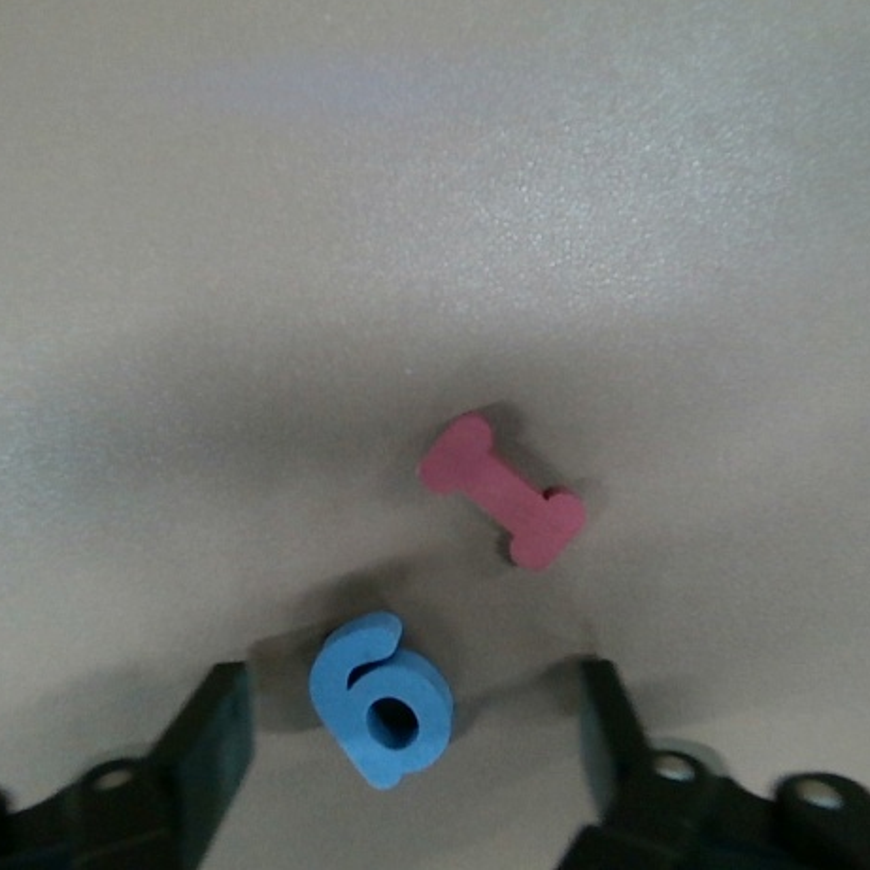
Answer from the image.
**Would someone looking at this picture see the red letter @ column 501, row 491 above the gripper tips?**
Yes.

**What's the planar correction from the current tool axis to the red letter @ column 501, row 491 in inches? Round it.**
Right 1 inch, up 2 inches.

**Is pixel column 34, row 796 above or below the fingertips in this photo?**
Pixel column 34, row 796 appears below the fingertips in the photo.

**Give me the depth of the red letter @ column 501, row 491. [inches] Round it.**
Approximately 5 inches.

